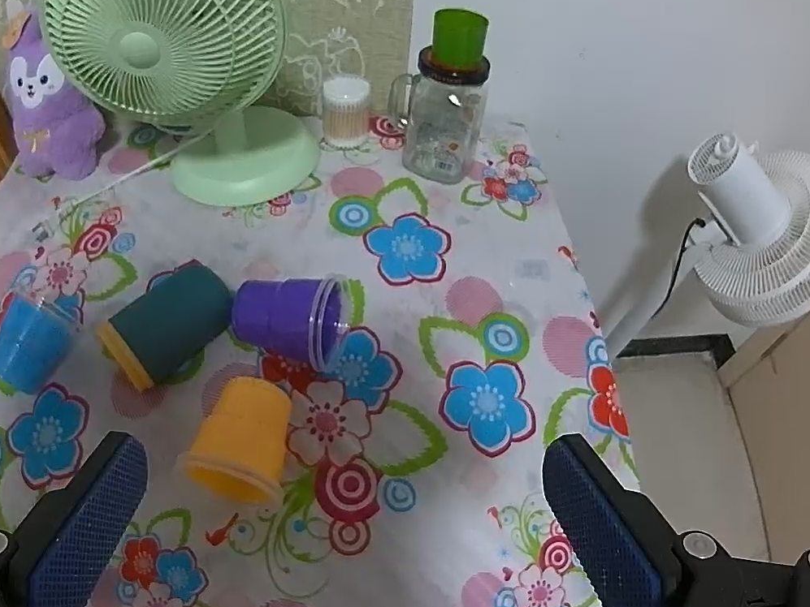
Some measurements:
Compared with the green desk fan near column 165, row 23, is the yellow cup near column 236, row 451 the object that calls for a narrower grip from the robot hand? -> yes
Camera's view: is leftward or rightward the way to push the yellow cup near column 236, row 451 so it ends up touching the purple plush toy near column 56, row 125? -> leftward
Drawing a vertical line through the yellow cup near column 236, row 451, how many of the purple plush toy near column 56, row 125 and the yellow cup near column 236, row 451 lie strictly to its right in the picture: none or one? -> none
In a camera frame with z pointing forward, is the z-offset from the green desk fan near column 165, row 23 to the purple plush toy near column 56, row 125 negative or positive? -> positive
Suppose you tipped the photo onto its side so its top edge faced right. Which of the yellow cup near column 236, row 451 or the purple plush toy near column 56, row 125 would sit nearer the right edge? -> the purple plush toy
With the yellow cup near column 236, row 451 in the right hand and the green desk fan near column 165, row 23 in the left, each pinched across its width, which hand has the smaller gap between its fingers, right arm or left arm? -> right arm
